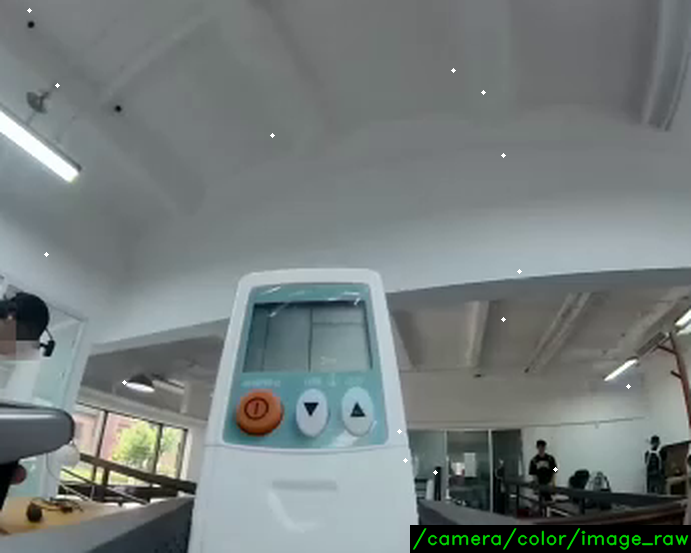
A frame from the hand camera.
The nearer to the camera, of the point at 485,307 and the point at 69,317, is the point at 69,317.
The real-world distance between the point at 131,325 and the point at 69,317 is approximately 89 centimetres.
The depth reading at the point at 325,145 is 277 centimetres.
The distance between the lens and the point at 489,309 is 456 centimetres.
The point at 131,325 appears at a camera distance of 243 centimetres.
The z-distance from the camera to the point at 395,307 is 182 centimetres.
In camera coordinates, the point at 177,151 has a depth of 267 centimetres.
